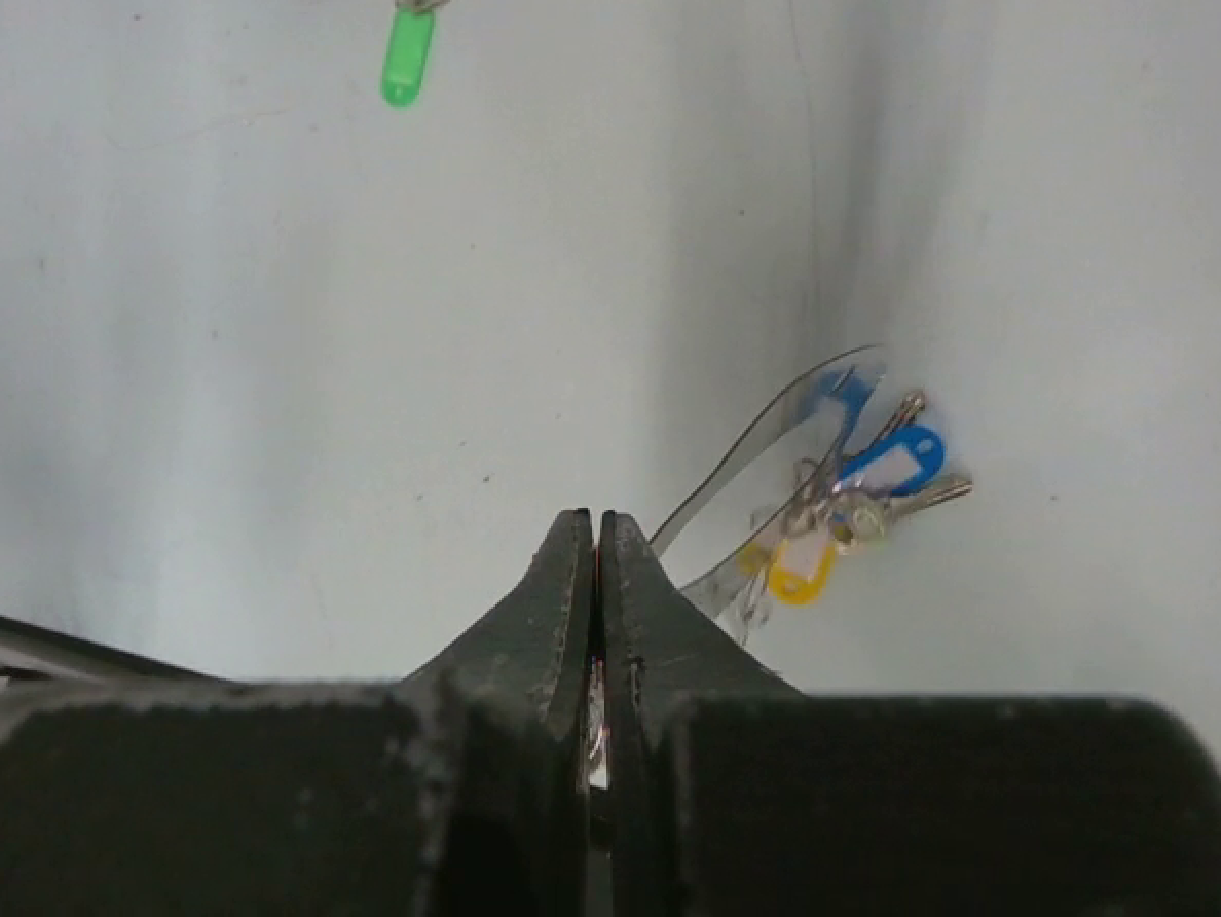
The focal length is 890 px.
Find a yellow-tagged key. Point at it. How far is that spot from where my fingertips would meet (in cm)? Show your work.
Where the fingertips would meet: at (600, 529), depth ≈ 14.9 cm
Yellow-tagged key: at (804, 556), depth ≈ 33.6 cm
Ahead = object depth − fingertip depth = 33.6 − 14.9 = 18.7 cm
Right of the fingertips ≈ 7.7 cm
Down from the fingertips ≈ 3.2 cm
Total distance = √(ahead² + right² + down²) = √(18.7² + 7.7² + 3.2²) = 20.5 cm
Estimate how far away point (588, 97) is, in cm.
36.9
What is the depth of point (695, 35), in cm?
34.5
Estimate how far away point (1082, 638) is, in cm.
29.2
